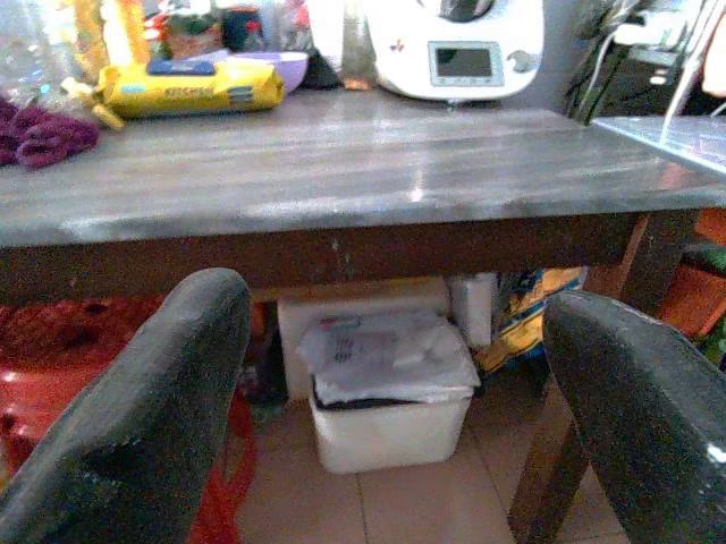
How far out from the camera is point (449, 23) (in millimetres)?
747

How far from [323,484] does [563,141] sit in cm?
79.5

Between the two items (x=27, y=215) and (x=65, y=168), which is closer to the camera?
(x=27, y=215)

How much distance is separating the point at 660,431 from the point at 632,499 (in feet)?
0.048

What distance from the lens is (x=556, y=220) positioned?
448 mm

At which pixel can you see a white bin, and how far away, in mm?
[387, 397], 851 mm

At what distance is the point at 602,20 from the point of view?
2.851ft

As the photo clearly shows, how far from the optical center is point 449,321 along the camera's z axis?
1.019 m

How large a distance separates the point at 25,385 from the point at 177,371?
0.692 m

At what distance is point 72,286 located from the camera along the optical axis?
0.413m

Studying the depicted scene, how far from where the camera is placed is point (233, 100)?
653 millimetres

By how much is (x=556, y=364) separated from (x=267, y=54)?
34.87 inches

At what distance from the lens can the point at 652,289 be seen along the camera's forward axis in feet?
1.703

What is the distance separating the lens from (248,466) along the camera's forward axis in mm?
965

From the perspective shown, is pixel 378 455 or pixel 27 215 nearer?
pixel 27 215

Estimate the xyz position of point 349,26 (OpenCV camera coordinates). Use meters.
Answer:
(-0.032, -0.478, 0.884)

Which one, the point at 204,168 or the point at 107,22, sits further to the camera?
the point at 107,22

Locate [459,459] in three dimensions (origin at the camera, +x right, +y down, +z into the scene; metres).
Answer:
(0.207, 0.414, 1.010)
